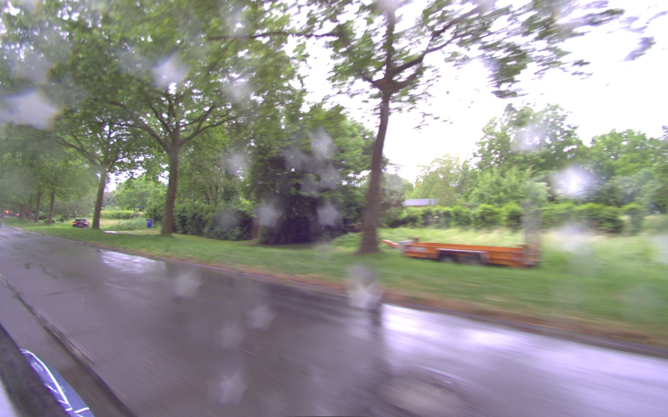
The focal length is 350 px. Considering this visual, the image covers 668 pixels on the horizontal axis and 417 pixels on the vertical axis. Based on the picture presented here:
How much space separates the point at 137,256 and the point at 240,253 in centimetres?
518

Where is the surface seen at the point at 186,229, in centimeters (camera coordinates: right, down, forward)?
(-1621, 241, 3950)

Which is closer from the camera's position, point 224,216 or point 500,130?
point 224,216

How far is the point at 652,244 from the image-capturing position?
1353 cm

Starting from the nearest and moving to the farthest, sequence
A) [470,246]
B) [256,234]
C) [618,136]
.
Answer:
[470,246] → [256,234] → [618,136]

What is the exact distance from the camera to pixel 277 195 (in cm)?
2449

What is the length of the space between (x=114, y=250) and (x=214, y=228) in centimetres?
1969

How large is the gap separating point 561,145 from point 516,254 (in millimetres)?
42746

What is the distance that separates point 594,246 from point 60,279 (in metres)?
17.9

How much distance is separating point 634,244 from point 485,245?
613 centimetres

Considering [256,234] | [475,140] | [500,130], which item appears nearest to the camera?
[256,234]

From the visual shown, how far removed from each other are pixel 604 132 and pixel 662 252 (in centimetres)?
5309

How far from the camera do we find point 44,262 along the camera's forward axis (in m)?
10.7

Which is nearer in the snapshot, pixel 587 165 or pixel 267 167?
pixel 267 167

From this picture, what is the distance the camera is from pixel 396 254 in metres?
9.67

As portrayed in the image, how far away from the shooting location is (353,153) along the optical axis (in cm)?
2424

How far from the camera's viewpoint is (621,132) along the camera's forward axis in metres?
53.7

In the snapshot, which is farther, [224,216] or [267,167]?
[224,216]

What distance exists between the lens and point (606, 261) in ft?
41.1

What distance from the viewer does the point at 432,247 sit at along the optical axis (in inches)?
545

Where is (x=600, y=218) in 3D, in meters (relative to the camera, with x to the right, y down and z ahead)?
(16.15, 0.65, 20.64)

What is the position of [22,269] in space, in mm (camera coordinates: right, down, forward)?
(-8080, 1605, 9153)

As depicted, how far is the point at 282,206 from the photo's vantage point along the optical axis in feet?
75.9
